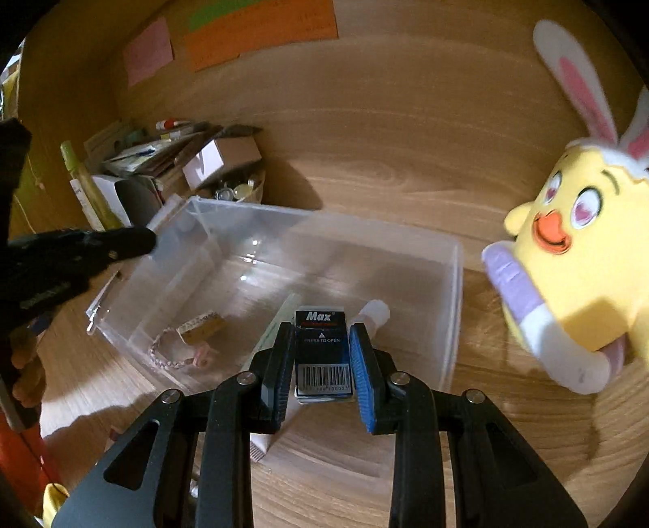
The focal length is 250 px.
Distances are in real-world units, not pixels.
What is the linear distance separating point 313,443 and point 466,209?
263mm

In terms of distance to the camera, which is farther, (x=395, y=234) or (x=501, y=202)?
(x=501, y=202)

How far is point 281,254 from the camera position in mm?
239

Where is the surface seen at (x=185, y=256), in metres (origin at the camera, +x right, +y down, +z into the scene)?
(-0.144, -0.015, 0.242)

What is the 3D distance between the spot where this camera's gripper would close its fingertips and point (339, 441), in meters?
0.08

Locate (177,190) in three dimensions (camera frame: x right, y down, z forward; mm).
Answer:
(-185, -103, 276)

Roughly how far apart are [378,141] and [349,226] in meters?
0.12

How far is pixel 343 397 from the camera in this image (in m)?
0.10

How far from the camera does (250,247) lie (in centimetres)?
25.5

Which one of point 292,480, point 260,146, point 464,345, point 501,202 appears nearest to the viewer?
point 292,480

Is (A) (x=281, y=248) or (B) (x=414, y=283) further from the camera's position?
(A) (x=281, y=248)

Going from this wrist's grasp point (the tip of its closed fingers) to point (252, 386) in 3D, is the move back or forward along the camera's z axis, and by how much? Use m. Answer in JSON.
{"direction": "back", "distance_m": 0.057}

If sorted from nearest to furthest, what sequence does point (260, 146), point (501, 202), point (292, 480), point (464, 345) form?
point (292, 480), point (464, 345), point (501, 202), point (260, 146)

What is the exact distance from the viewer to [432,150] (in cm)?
20.8

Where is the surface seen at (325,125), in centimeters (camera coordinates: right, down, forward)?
(0.6, -15.5, 23.7)

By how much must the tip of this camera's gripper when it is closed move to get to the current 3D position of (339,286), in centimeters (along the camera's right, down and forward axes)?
(1.7, -2.2, 10.2)

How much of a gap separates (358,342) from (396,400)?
35 millimetres

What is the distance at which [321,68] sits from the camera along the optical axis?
18.9cm

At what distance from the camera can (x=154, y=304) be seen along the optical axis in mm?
210

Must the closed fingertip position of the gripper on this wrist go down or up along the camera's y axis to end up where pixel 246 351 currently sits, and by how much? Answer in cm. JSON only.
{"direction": "down", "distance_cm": 3.1}

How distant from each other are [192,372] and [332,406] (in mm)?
123

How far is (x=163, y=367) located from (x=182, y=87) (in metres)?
0.36

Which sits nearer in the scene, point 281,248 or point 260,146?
point 281,248

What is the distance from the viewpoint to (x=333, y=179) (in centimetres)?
28.3

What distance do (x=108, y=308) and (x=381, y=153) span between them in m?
0.30

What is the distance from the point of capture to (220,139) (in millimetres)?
234

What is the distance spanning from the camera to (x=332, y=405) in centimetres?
16.1
